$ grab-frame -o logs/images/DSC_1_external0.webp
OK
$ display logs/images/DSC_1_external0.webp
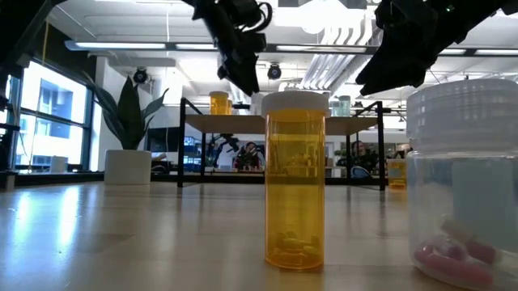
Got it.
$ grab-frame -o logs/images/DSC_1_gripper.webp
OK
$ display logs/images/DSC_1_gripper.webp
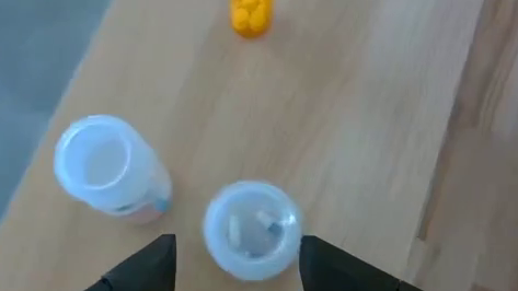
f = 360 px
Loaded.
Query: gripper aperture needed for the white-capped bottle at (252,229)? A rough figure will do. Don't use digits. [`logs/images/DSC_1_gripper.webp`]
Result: forty-six millimetres
